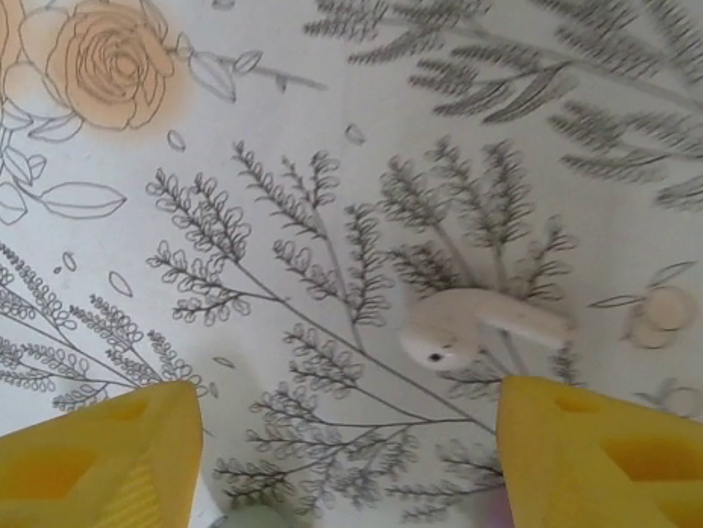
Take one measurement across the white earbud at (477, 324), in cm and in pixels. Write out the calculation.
Physical size ≈ 3.0 cm
Edges: (401, 340), (549, 310)
Size in the image = √((549 − 401)² + (340 − 310)²) = 151 px
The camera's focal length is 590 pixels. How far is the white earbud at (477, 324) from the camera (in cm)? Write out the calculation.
Depth = focal length × physical size ÷ size in the image = 590 × 3.0 ÷ 151 = 11.7 cm
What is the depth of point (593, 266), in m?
0.11
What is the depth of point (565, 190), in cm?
11.1
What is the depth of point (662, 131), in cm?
10.6
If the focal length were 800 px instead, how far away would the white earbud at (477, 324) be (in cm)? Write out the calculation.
Depth = focal length × physical size ÷ size in the image = 800 × 3.0 ÷ 151 = 15.9 cm
